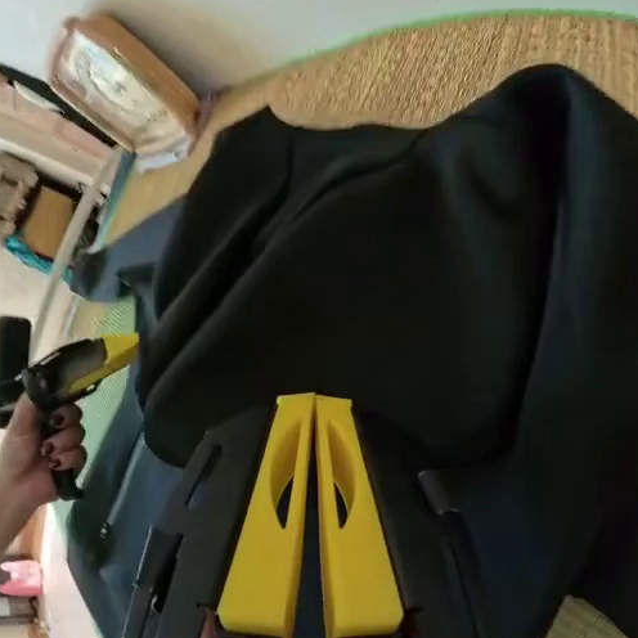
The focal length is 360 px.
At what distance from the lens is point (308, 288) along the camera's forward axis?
22.5 cm

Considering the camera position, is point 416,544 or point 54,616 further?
point 54,616

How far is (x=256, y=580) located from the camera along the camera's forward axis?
55mm

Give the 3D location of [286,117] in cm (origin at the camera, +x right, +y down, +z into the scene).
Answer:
(-4.2, -27.8, 46.6)

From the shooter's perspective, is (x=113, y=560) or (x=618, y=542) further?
(x=113, y=560)

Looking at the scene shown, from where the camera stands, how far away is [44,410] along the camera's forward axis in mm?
237

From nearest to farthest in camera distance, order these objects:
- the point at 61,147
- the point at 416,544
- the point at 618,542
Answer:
the point at 416,544, the point at 618,542, the point at 61,147

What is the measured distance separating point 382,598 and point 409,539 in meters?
0.015

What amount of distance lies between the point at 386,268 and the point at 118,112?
0.856m

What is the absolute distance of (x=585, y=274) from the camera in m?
0.131

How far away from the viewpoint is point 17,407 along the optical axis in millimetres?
231

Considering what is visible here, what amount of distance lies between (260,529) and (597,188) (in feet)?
0.611

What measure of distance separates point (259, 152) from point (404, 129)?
0.462 ft

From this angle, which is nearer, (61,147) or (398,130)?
(398,130)

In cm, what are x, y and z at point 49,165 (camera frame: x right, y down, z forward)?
(-144.7, -94.1, 162.3)

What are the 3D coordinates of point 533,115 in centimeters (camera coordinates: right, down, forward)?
(11.3, -11.7, 16.5)

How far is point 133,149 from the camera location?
33.42 inches

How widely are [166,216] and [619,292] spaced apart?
2.137ft

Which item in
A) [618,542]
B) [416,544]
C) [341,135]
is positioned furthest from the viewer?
[341,135]

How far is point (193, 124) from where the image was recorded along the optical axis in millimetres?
654

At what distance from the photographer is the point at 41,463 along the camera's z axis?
241 millimetres

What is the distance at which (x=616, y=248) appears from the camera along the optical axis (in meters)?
0.125

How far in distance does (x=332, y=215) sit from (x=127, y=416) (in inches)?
16.32
